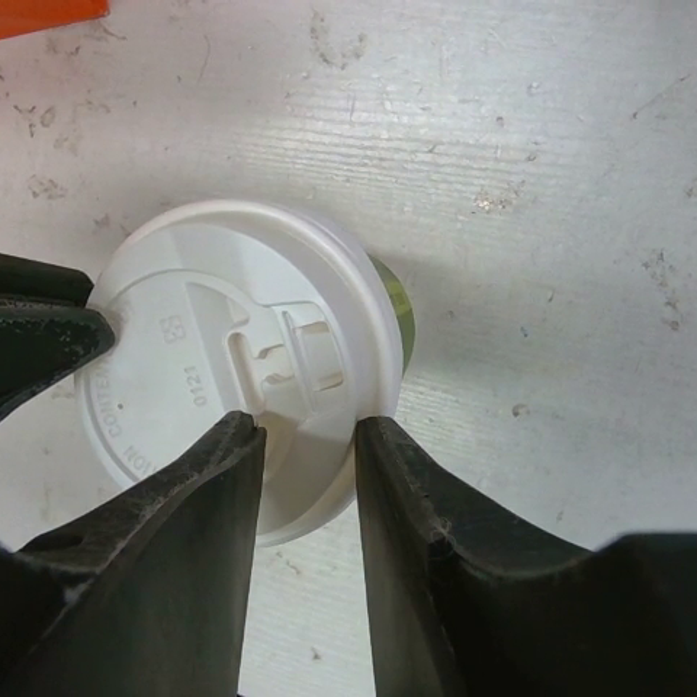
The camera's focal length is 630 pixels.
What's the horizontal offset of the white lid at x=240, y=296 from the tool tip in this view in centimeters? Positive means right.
-1.5

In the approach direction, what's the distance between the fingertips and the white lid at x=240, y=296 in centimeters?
2.0

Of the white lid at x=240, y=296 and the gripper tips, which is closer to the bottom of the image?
the gripper tips

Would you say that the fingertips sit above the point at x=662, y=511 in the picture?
yes

